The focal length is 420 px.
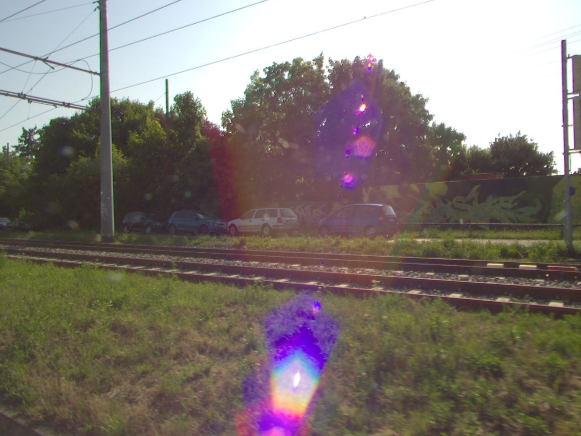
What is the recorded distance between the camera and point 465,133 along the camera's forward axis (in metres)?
45.6

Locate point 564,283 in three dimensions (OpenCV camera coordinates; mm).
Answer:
(4585, 1050, 6717)

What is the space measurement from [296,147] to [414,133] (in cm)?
1066

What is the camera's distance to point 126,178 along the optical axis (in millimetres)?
34289

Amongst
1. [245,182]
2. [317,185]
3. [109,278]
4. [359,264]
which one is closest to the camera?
[109,278]

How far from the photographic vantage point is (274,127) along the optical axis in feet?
111

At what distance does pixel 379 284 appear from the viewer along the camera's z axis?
7020 millimetres

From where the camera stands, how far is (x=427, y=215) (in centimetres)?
2636

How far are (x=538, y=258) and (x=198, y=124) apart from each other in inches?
1040

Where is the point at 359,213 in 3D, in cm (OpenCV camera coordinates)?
(310, -20, 1878)

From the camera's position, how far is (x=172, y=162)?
102 feet

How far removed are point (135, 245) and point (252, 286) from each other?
11.8 meters

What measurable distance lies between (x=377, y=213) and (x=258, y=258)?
822 centimetres

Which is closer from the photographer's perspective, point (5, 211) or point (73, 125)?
point (73, 125)

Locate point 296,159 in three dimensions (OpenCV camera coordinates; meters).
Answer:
(0.55, -4.93, 37.07)

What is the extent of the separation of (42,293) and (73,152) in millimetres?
39755

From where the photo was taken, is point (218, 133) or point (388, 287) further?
point (218, 133)

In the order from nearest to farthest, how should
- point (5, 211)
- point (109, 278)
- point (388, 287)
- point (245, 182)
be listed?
point (109, 278)
point (388, 287)
point (245, 182)
point (5, 211)

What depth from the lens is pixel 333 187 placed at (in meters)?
41.1

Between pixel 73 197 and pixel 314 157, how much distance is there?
20186 mm

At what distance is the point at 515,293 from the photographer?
5751mm

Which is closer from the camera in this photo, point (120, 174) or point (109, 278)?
point (109, 278)

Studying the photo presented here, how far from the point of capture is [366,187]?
3571 cm
